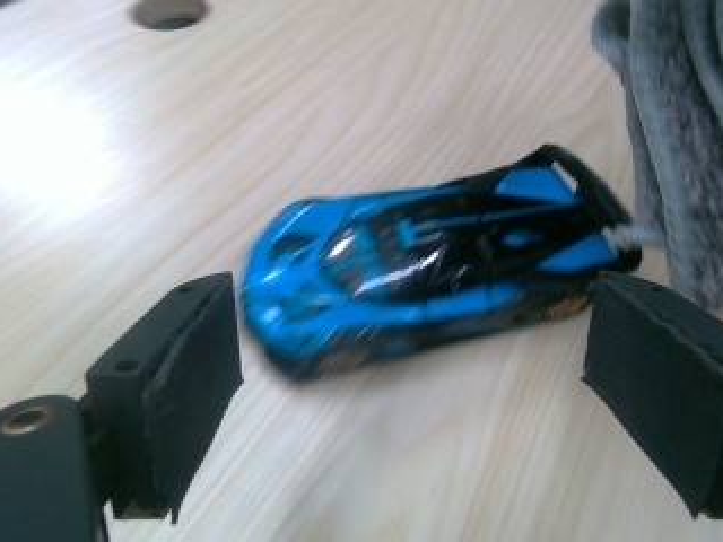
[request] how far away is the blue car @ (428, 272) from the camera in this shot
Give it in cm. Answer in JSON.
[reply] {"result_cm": 17.3}
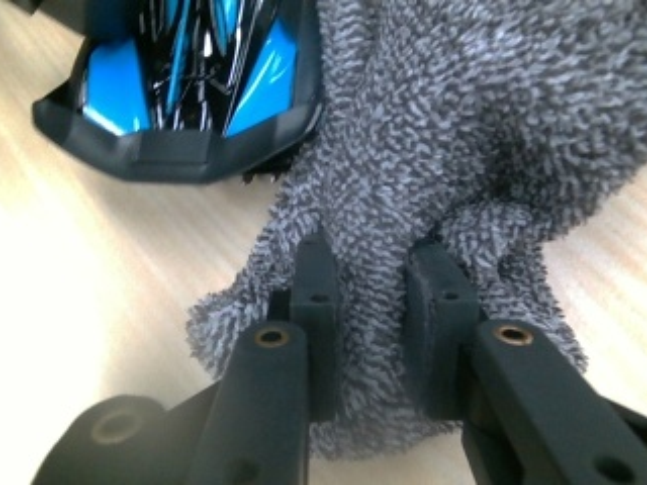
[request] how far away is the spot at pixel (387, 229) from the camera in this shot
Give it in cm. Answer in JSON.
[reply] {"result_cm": 7.8}
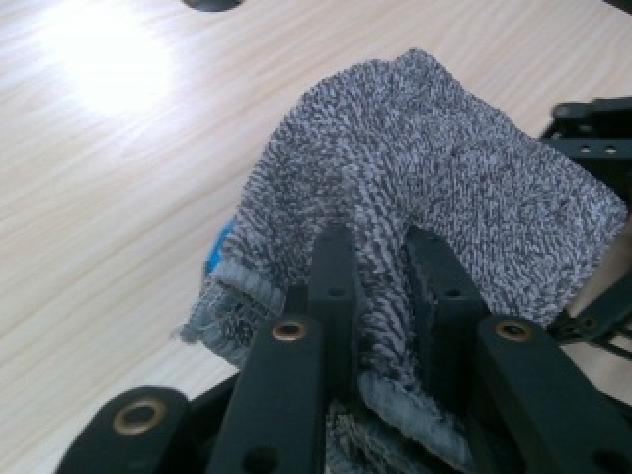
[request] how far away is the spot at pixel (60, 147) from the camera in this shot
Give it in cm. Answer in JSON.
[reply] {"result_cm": 24.4}
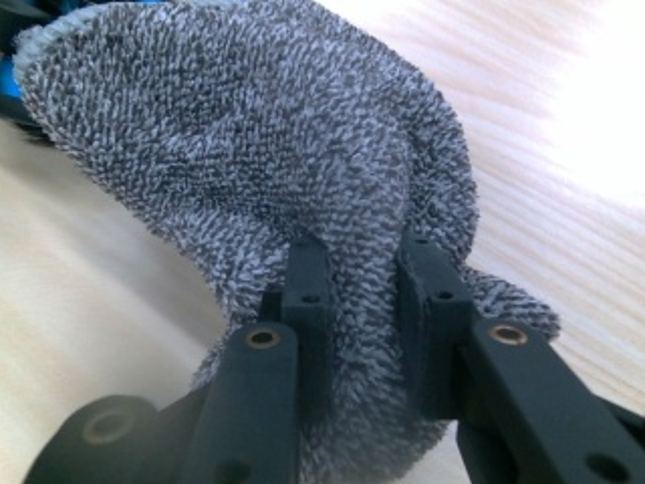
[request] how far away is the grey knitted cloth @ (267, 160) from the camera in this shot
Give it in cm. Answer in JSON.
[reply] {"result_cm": 9.3}
